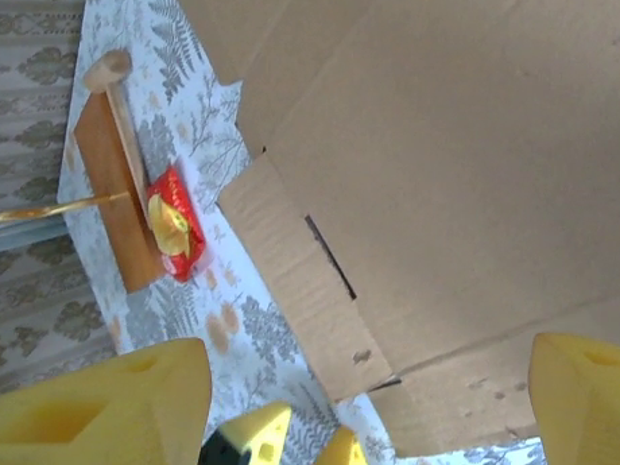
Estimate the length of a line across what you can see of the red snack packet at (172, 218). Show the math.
Real size ~ 9.1 cm
Endpoints: (158, 179), (192, 271)
Size in the image = sqrt((192 - 158)**2 + (271 - 179)**2) = 98 px
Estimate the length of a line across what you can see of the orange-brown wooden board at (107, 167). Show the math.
Real size ~ 21.1 cm
Endpoints: (86, 103), (146, 283)
Size in the image = sqrt((146 - 86)**2 + (283 - 103)**2) = 190 px
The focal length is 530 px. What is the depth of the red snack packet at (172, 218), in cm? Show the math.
Distance from the camera = focal length * real size / size in the image = 530 * 9.1 / 98 = 49.2 cm
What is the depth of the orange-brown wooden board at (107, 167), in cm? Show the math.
Distance from the camera = focal length * real size / size in the image = 530 * 21.1 / 190 = 58.9 cm
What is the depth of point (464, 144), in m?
0.25
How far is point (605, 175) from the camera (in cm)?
20.0
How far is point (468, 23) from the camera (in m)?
0.23
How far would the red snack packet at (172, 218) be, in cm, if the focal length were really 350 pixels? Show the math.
Distance from the camera = focal length * real size / size in the image = 350 * 9.1 / 98 = 32.5 cm
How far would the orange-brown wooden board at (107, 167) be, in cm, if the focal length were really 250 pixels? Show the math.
Distance from the camera = focal length * real size / size in the image = 250 * 21.1 / 190 = 27.8 cm
